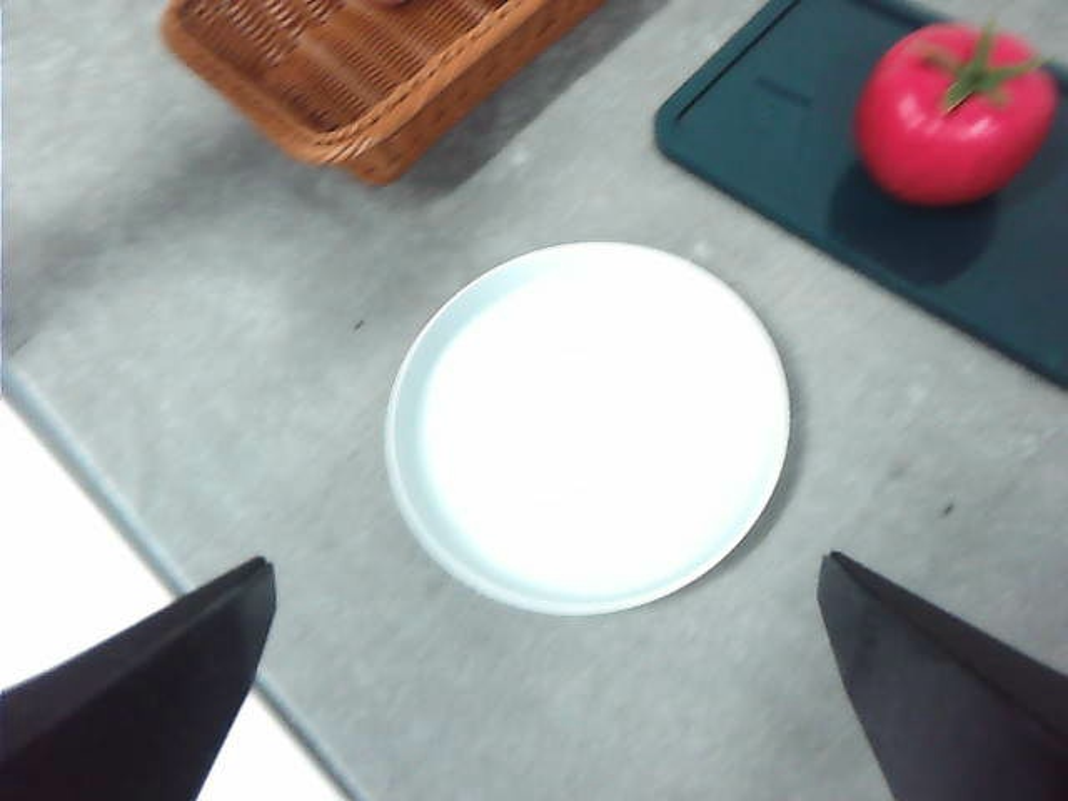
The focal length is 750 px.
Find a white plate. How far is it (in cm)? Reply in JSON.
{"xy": [588, 424], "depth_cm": 35.9}
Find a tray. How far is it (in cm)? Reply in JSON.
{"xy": [758, 124], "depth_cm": 41.4}
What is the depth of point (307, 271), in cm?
43.2
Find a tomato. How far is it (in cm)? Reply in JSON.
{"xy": [958, 100], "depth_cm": 32.3}
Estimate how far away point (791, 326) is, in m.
0.365
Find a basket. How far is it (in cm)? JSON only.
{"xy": [354, 84], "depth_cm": 47.2}
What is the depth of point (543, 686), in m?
0.319
